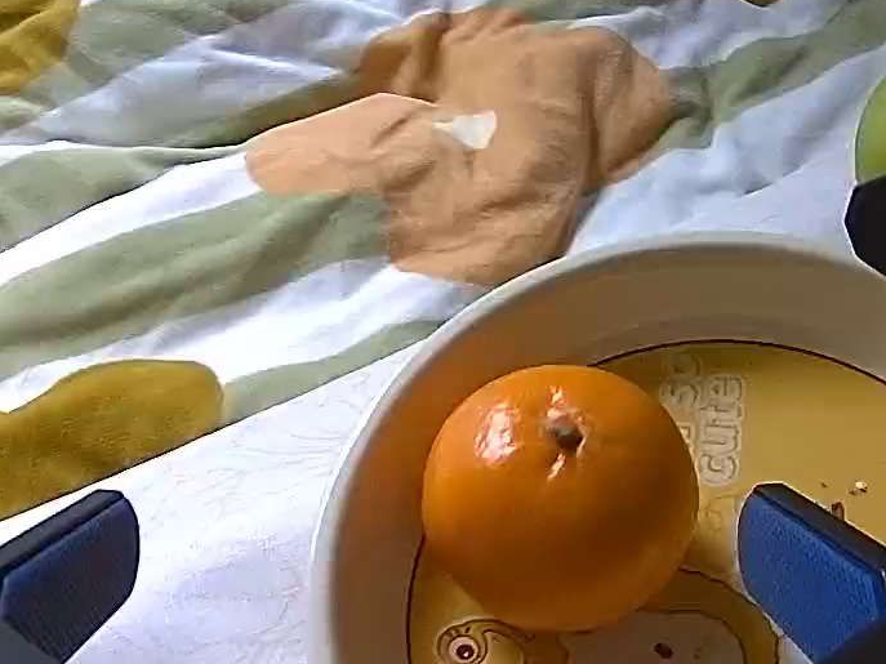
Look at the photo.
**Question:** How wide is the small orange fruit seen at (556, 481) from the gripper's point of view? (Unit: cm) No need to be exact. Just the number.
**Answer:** 6

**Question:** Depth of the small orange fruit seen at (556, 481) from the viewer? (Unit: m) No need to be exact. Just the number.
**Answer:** 0.19

